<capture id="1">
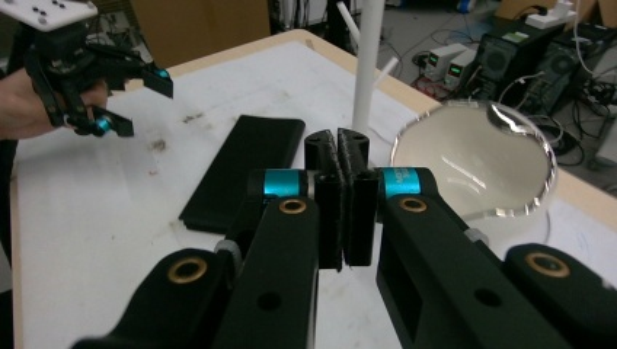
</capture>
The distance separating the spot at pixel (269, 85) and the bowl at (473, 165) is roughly 14 inches.
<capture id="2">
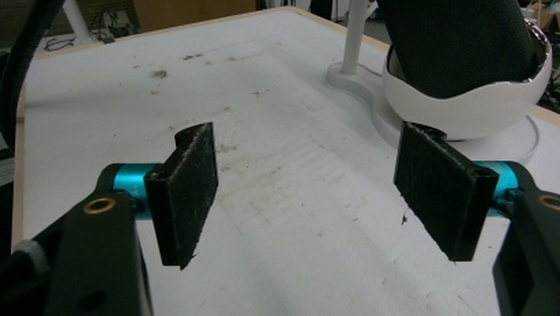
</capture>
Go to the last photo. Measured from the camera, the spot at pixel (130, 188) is 3 inches away.
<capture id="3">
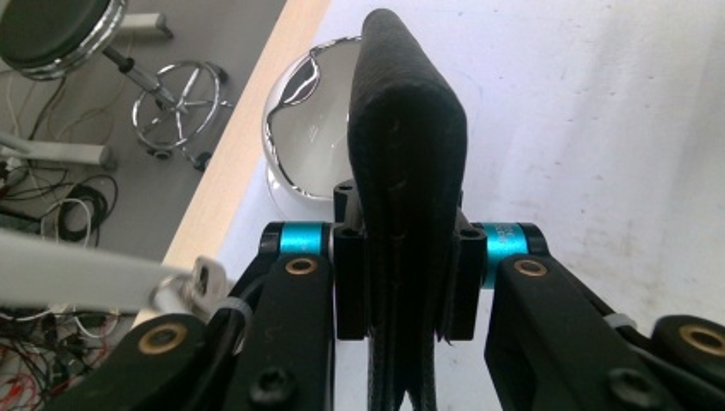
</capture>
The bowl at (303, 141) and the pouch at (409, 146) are 10 inches apart.
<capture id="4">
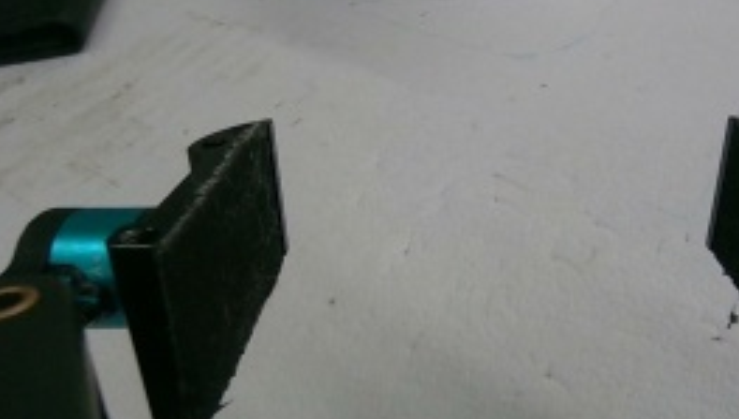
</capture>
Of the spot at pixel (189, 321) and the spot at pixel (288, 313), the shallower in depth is the spot at pixel (189, 321).
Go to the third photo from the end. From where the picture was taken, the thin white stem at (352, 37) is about 15 inches away.
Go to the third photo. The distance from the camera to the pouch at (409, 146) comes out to 3 inches.
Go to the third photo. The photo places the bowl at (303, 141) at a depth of 12 inches.
